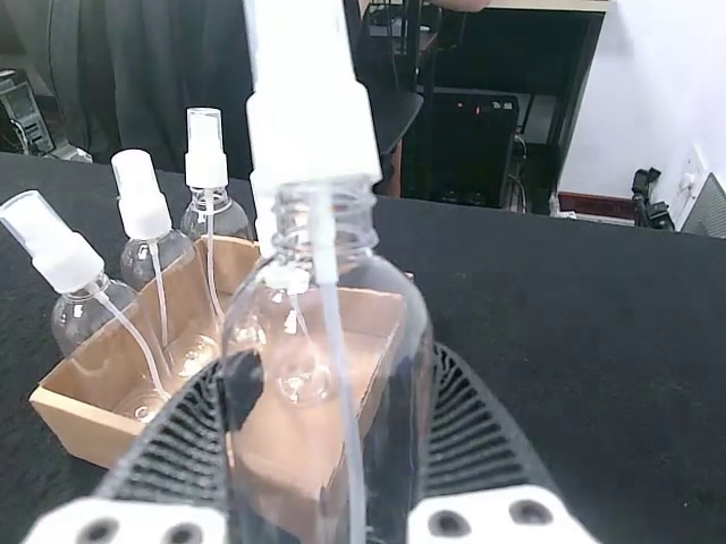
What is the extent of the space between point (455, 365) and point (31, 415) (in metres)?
0.28

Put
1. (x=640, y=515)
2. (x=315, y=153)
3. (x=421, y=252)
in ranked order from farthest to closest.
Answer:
(x=421, y=252)
(x=640, y=515)
(x=315, y=153)

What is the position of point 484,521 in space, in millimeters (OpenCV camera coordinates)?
(18, 36, 74)

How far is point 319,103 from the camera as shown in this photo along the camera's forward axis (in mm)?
87

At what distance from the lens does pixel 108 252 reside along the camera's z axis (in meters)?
0.39

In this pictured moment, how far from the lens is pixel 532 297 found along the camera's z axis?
0.34m

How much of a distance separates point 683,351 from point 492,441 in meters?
0.27

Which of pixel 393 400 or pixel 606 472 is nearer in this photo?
pixel 393 400

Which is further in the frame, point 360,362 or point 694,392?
point 694,392

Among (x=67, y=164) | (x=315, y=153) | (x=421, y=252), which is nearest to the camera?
(x=315, y=153)

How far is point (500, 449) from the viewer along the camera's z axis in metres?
0.09

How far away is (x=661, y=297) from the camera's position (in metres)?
0.33

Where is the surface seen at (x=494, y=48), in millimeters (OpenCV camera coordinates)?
(426, -678, 1598)

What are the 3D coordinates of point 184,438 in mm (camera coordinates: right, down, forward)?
(-31, 31, 94)

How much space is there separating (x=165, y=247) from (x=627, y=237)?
0.32 metres

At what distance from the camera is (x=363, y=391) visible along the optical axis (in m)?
0.10

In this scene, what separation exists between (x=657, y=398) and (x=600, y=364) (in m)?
0.03

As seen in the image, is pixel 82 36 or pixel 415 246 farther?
pixel 82 36

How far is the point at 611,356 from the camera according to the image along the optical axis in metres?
0.30

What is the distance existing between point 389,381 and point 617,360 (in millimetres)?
246

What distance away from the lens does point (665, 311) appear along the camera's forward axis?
1.064 ft

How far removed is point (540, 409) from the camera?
277 millimetres

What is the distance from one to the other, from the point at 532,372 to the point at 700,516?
0.325 feet
